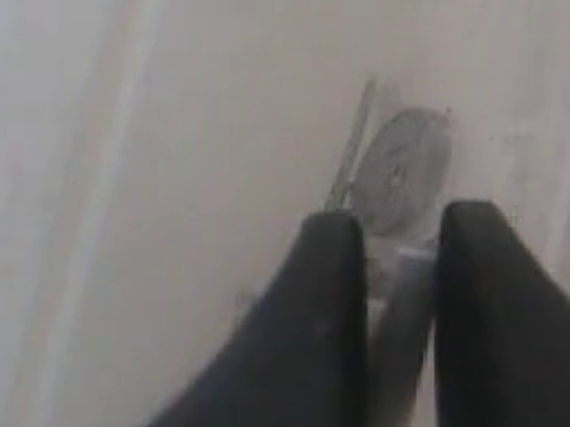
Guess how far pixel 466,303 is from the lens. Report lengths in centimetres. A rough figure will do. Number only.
9
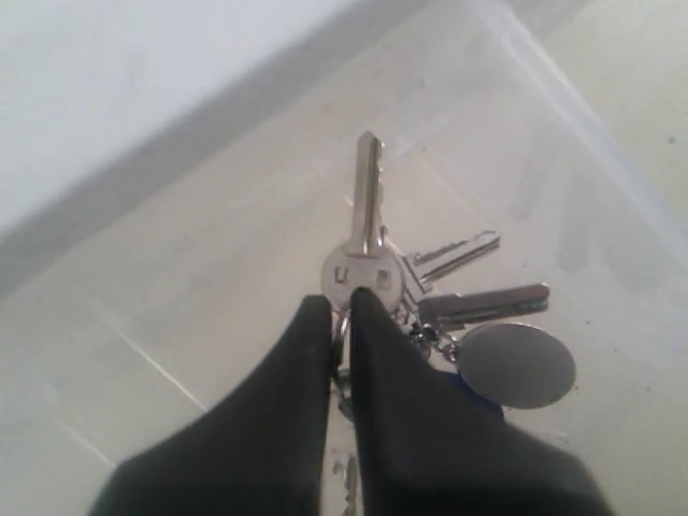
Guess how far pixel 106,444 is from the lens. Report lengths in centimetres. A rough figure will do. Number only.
29
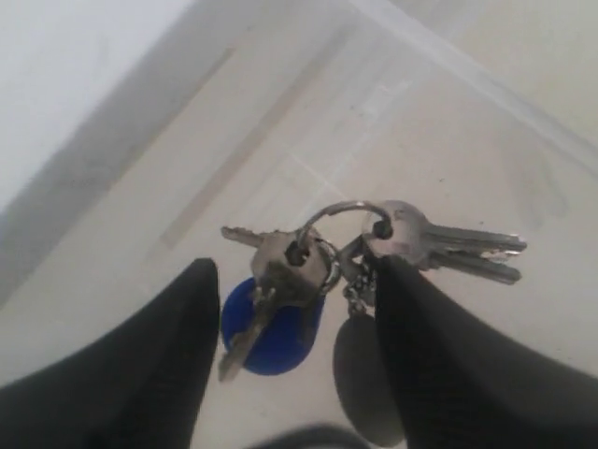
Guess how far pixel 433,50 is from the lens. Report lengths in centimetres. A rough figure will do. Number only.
35
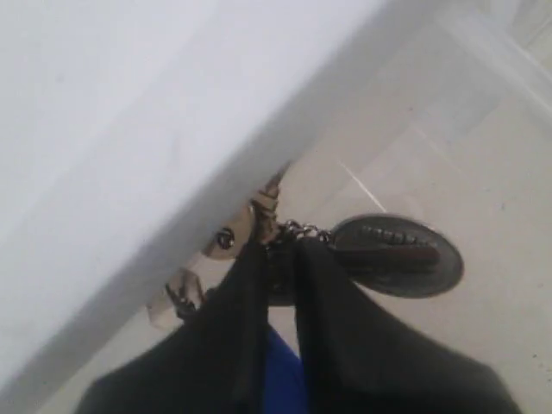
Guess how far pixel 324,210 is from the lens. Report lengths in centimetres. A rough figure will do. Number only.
29
